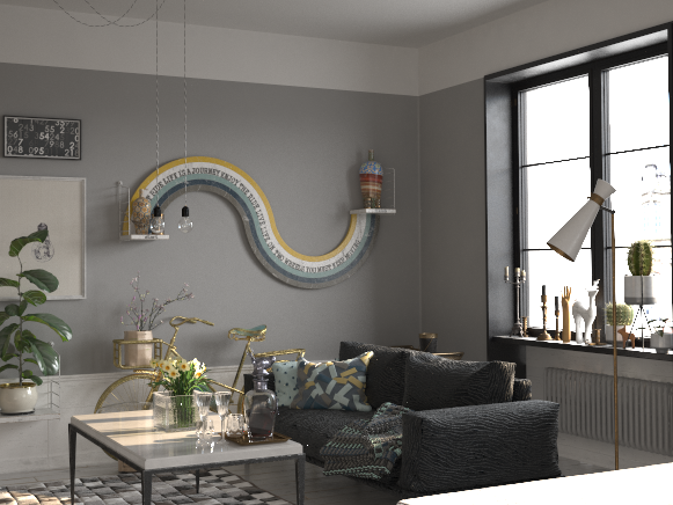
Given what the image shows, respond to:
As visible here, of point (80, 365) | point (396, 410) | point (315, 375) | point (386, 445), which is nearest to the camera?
point (386, 445)

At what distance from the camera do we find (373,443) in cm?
506

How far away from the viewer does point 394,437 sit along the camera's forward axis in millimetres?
5094

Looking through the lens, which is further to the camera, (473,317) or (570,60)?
(473,317)

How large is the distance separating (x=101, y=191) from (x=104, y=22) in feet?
3.75

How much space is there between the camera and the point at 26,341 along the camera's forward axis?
6466 mm

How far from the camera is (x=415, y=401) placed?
5.80 m

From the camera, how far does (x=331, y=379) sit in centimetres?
635

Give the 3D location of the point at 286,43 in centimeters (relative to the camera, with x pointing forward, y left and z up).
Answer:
(753, 36, 154)

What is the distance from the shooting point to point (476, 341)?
7310 mm

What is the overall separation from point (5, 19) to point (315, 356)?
10.4 ft

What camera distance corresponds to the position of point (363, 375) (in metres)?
6.33

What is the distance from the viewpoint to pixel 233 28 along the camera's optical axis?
733 centimetres

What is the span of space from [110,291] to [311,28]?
233cm

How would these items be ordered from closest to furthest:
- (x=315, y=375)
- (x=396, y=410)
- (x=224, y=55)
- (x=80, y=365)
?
(x=396, y=410)
(x=315, y=375)
(x=80, y=365)
(x=224, y=55)

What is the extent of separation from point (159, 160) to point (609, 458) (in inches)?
141

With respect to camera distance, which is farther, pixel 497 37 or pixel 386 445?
pixel 497 37

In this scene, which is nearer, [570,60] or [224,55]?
[570,60]

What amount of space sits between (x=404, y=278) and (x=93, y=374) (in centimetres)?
248

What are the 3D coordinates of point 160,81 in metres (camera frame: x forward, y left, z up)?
(7.11, 1.21, 1.18)

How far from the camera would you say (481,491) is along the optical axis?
92.3 inches

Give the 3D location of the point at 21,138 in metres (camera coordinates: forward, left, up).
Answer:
(6.68, 2.03, 0.74)

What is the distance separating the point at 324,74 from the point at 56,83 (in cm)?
197
